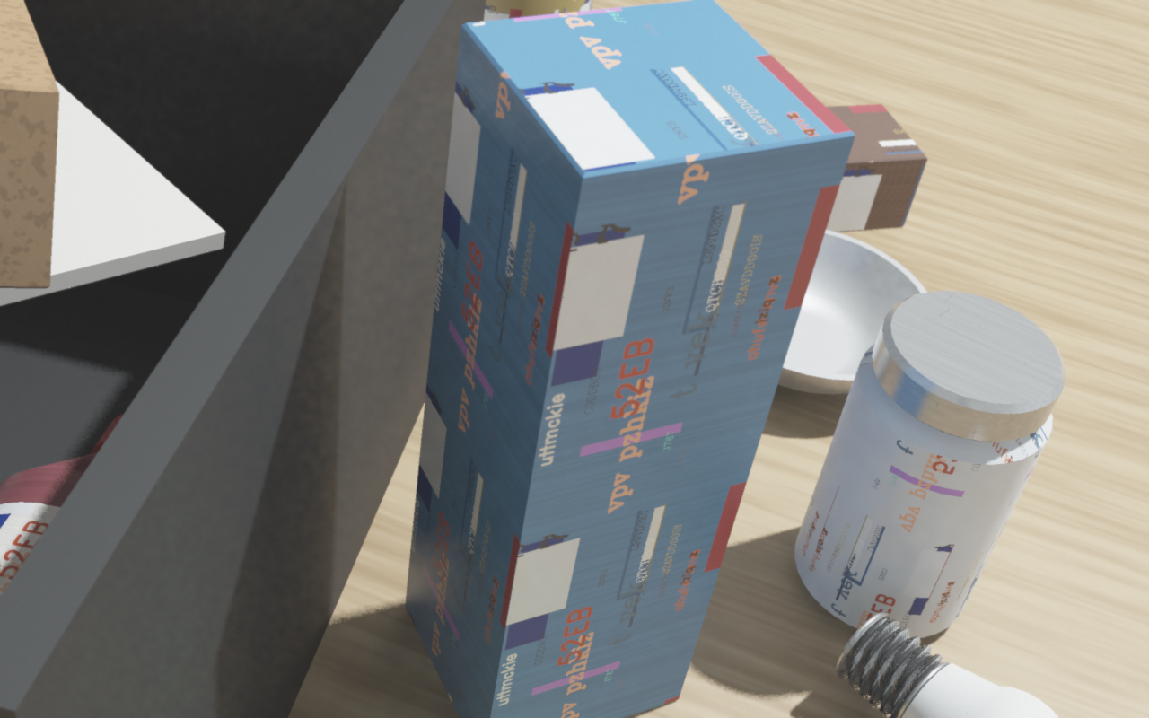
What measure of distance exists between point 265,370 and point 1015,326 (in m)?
0.238

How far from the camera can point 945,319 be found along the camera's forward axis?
0.430 metres

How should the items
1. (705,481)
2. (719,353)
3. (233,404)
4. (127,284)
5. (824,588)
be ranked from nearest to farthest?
(233,404) < (719,353) < (705,481) < (824,588) < (127,284)

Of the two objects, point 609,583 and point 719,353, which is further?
point 609,583

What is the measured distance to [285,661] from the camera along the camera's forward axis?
396mm

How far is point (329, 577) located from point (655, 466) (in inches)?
4.99

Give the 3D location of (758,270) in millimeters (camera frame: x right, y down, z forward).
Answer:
(42, -20, 323)

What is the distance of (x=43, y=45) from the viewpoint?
0.487 m

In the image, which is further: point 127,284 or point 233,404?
point 127,284

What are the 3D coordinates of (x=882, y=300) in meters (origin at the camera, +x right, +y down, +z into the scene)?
(0.128, -0.024, 0.591)

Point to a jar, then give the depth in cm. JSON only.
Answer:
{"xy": [928, 459], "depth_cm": 41.6}

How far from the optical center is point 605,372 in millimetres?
323

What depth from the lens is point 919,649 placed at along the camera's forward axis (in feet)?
1.411

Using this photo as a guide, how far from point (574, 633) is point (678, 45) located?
162mm

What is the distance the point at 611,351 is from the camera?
12.55 inches

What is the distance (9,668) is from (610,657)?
21.3 centimetres

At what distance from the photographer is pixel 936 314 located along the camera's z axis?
16.98 inches

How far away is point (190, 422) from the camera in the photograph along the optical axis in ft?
0.874
